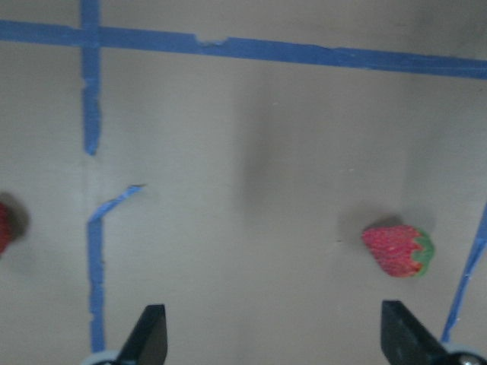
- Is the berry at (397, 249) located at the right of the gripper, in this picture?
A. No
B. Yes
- B
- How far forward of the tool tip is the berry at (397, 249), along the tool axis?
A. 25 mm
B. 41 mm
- B
